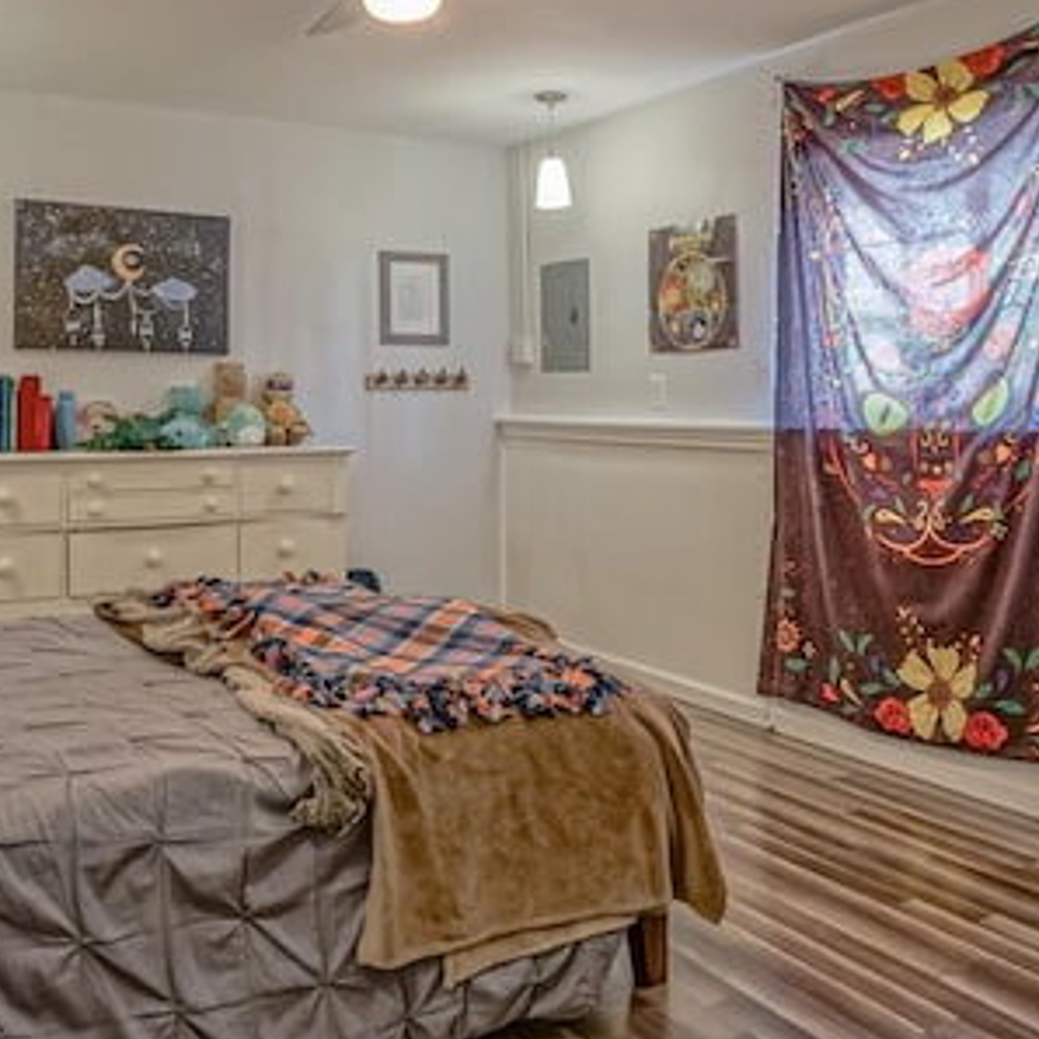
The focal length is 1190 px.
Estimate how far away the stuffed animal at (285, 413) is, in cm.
515.6
